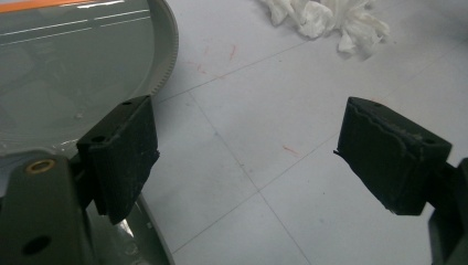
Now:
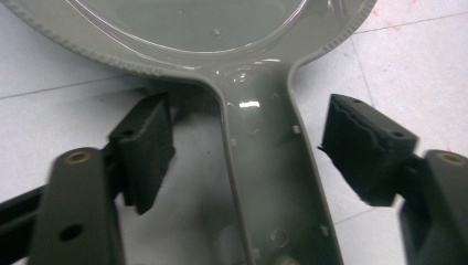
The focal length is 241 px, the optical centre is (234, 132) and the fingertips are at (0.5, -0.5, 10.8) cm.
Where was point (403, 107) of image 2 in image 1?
[240, 127]
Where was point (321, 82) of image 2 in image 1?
[171, 127]
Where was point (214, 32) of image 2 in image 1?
[77, 116]
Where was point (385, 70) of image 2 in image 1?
[220, 106]
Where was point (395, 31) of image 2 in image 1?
[222, 80]
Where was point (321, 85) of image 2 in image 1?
[172, 130]
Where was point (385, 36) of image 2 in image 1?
[215, 85]
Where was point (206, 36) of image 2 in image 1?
[70, 121]
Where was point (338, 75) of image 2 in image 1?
[184, 119]
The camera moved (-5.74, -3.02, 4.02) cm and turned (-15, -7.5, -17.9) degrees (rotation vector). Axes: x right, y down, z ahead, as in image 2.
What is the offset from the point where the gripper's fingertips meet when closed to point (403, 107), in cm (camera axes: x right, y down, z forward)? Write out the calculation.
Match in image 1: (240, 127)
Lens distortion: small
With the camera's turn undone = (240, 127) rotated by (15, 7.5, 17.9) degrees = (284, 70)
Disparity in x = 284 - 403 = -119 px
Pixels from centre = 284 - 234 = 50 px
Depth = (focal length × move right - pixels from centre × move ahead) / disparity = (241 × (-5.74) - 50 × 4.02) / (-119) = (-1383.34 - 201) / (-119) = -1584.34 / (-119) = 13.3 cm
Right of the camera ≈ 9.5 cm
Down from the camera ≈ -1.4 cm
Offset = (right, down, depth) - fingertips = (9.5, -1.4, 13.3) - (0.5, -0.5, 10.8) = (9.0, -0.9, 2.5) cm
Between the fingers? no
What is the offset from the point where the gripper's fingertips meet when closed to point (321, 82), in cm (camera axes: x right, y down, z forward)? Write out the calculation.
Match in image 1: (171, 127)
Lens distortion: small
With the camera's turn undone = (171, 127) rotated by (15, 7.5, 17.9) degrees = (216, 49)
Disparity in x = 216 - 321 = -105 px
Pixels from centre = 216 - 234 = -18 px
Depth = (focal length × move right - pixels from centre × move ahead) / disparity = (241 × (-5.74) - (-18) × 4.02) / (-105) = (-1383.34 - (-72.36)) / (-105) = -1310.98 / (-105) = 12.5 cm
Right of the camera = (x - centre x) × depth / focal length = (321 - 234) × 12.5 / 241 = 4.5 cm
Down from the camera = (y - centre y) × depth / focal length = (82 - 132) × 12.5 / 241 = -2.6 cm
Offset = (right, down, depth) - fingertips = (4.5, -2.6, 12.5) - (0.5, -0.5, 10.8) = (4.0, -2.1, 1.7) cm
Between the fingers? no
